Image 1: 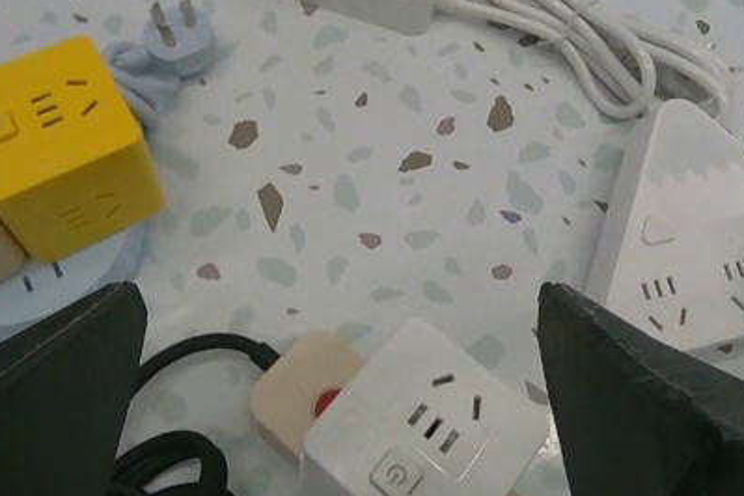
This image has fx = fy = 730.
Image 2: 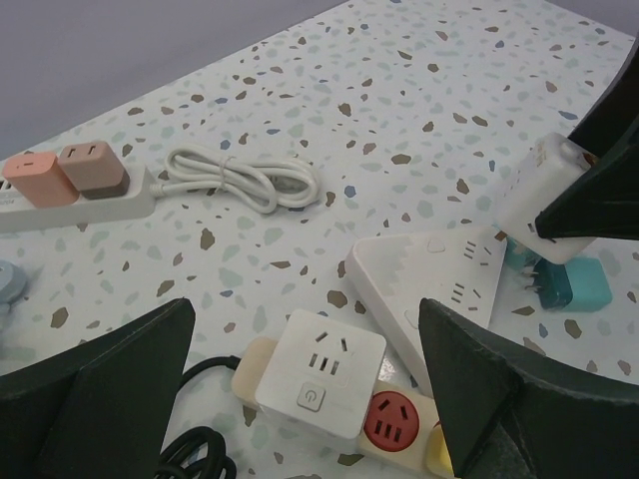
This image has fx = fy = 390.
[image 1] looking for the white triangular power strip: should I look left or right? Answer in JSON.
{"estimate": "right"}

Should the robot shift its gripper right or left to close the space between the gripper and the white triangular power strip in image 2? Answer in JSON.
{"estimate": "right"}

